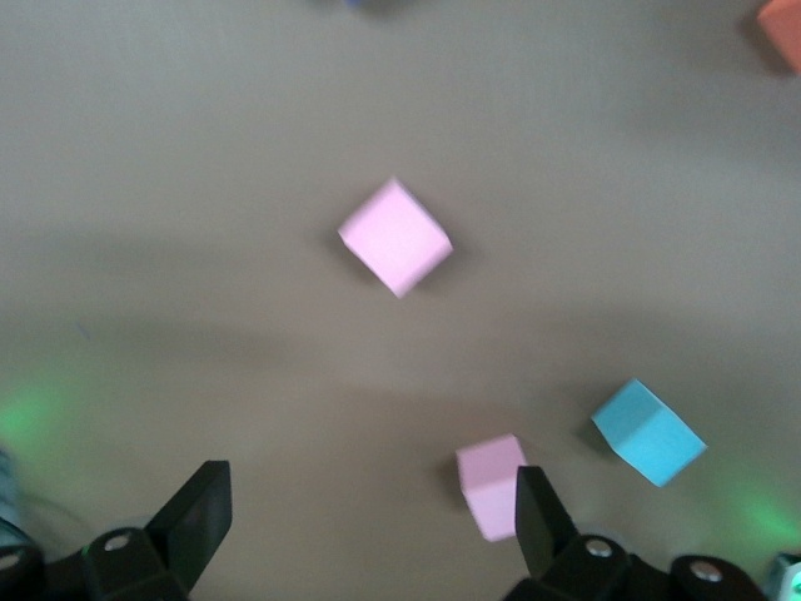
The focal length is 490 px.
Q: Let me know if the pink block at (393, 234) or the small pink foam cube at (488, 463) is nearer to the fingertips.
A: The pink block.
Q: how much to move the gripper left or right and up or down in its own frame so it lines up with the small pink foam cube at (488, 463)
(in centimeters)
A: Right: 9.0 cm, down: 11.3 cm.
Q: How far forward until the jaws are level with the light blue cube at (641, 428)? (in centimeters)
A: 26.2 cm.
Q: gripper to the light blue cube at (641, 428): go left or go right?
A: Right.
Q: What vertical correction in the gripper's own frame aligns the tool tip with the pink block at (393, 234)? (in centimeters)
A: Up: 9.8 cm.
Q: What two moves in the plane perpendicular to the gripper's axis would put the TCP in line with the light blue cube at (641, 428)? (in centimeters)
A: Right: 22.2 cm, down: 7.1 cm.
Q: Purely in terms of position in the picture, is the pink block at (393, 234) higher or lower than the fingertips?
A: Higher.
